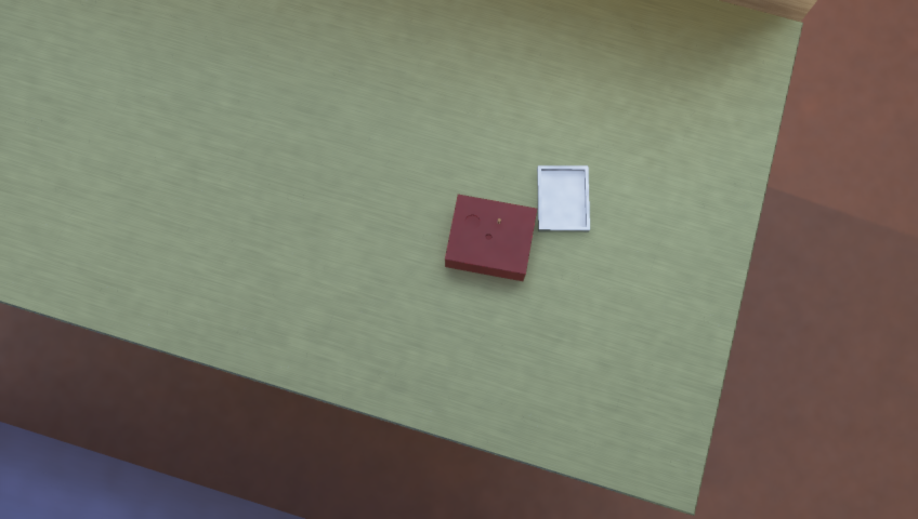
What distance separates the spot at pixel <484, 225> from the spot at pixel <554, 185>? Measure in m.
0.134
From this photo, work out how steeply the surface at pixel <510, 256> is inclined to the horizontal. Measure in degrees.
0
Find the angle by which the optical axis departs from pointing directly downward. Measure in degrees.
14
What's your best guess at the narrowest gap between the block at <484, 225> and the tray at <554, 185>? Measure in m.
0.005
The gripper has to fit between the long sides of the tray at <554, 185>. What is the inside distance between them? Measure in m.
0.064
